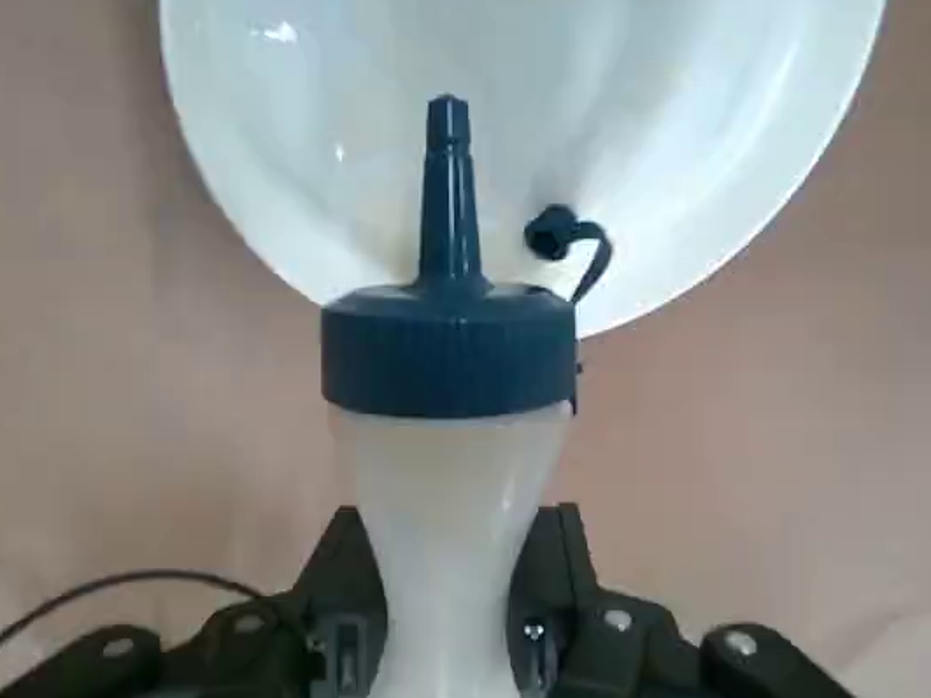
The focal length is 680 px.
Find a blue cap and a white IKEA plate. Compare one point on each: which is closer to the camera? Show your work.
Blue cap: at (451, 342), depth ≈ 10.2 cm
White IKEA plate: at (654, 53), depth ≈ 19.1 cm
Depths: 10.2 < 19.1
Answer: blue cap
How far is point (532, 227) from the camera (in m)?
0.219
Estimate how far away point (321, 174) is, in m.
0.191
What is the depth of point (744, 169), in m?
0.215
